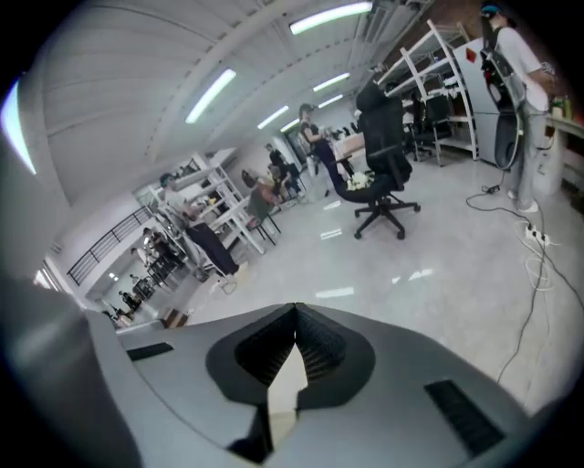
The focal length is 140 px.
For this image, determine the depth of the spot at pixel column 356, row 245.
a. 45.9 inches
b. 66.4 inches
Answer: a.
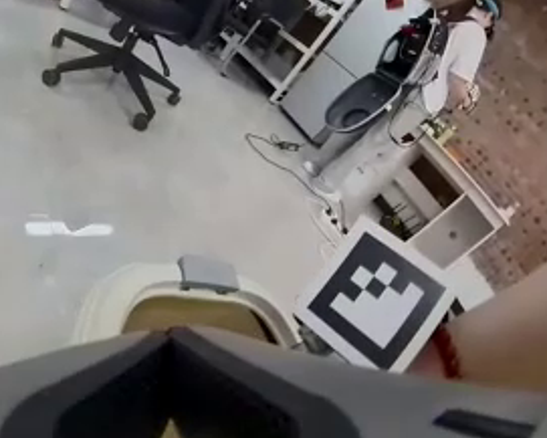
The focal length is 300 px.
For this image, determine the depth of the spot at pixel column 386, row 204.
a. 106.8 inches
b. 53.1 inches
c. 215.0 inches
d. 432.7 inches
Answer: a.
